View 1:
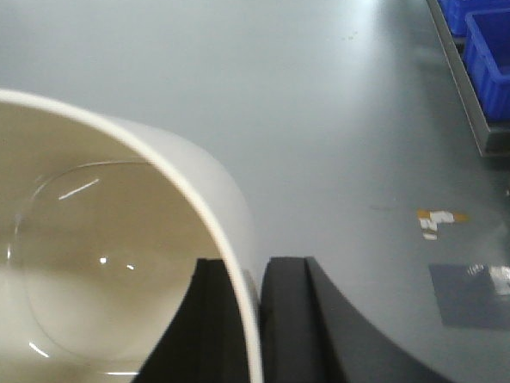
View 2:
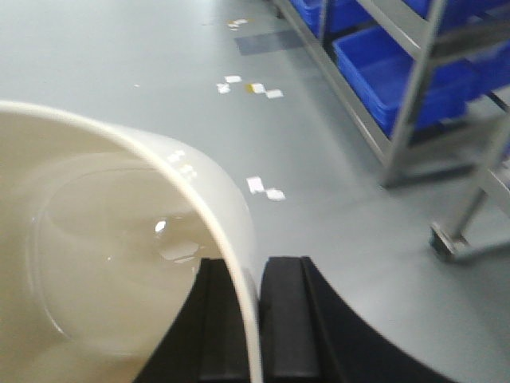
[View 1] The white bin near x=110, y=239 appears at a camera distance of 7 inches.
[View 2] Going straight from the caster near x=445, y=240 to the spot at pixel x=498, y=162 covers 12 inches.
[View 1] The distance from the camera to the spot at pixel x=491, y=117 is 44 inches.
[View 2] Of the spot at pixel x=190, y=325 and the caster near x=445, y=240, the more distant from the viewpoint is the caster near x=445, y=240.
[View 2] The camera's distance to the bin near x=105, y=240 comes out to 7 inches.
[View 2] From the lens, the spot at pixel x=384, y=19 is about 47 inches away.
